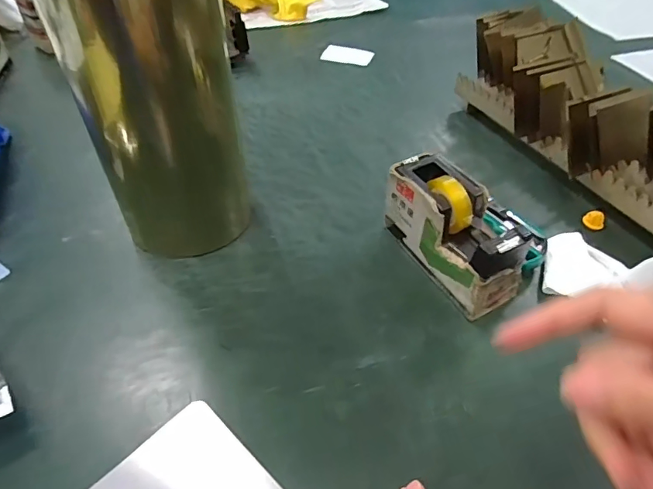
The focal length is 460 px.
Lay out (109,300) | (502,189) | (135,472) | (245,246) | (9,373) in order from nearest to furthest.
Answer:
(9,373), (109,300), (245,246), (502,189), (135,472)

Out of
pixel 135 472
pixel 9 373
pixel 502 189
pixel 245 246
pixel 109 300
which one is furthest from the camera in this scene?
pixel 135 472

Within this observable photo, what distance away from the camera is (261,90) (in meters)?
0.667

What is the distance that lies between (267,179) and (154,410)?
10.82 inches

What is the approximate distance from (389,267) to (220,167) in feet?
0.592

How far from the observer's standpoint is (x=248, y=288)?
0.413m

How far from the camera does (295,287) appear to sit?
0.412m

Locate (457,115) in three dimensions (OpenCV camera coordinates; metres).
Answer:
(0.180, -0.177, 0.620)

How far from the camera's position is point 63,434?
0.317m

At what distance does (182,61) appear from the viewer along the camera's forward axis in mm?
340

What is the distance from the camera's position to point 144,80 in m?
0.337

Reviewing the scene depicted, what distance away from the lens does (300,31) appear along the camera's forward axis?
30.88 inches

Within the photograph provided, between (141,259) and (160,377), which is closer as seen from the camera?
(160,377)

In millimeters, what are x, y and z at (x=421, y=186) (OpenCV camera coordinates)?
(84, -52, 399)

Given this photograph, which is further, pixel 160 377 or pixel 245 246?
pixel 245 246

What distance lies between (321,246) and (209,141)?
14.2 cm

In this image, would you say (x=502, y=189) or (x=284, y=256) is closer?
(x=284, y=256)

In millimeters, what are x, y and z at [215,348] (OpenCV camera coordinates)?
(-89, 84, 373)

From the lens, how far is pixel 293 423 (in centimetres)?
33.2

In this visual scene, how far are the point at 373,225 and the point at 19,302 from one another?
322 millimetres

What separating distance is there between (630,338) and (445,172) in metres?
0.255

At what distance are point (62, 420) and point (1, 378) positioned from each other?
5.5cm

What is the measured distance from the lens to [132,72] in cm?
33.1
